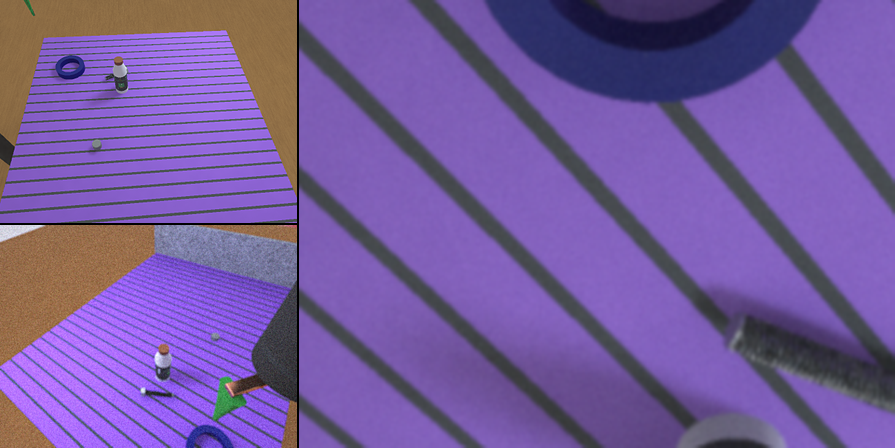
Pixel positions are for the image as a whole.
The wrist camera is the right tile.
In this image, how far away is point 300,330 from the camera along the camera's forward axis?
450 mm

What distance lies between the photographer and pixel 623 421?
46.7cm

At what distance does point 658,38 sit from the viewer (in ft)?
1.187

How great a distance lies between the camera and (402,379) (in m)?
0.461

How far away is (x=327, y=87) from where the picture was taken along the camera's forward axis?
1.291ft

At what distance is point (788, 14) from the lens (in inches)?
13.59

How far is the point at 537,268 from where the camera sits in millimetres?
428

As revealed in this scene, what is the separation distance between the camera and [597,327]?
17.39 inches

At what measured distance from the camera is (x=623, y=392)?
45.9 centimetres
